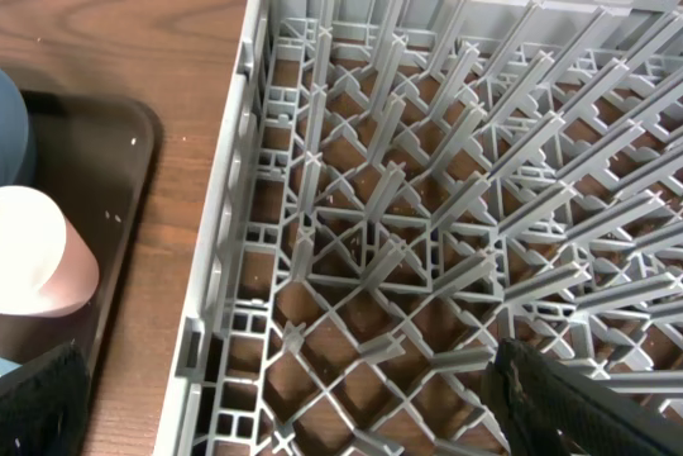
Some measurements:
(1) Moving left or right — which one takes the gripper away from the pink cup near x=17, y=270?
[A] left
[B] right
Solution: B
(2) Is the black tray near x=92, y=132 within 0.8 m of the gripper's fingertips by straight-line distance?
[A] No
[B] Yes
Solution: B
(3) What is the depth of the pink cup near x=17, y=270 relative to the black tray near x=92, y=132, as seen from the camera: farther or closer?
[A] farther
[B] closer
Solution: B
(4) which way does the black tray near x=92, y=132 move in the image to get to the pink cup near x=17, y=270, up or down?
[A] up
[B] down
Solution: B
